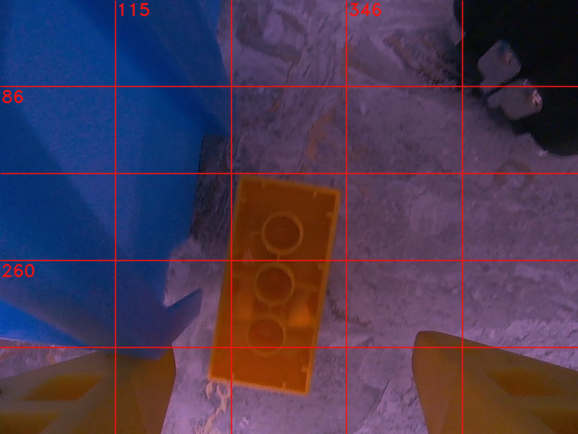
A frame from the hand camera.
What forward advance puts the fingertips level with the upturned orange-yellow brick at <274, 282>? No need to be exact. Along the tool axis, the upturned orange-yellow brick at <274, 282> sits beyond the tool tip by 2 cm.
